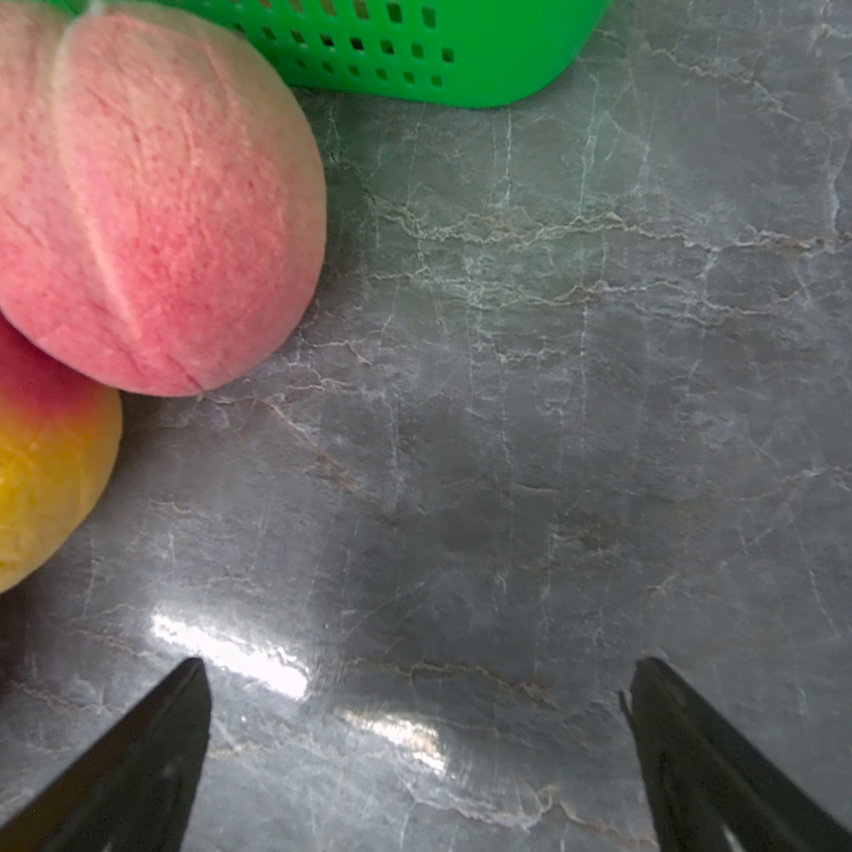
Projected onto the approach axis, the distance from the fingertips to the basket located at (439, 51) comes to 3.0 inches.
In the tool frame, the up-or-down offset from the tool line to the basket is 4.3 inches up.
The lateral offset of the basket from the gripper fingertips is 0.2 inches right.
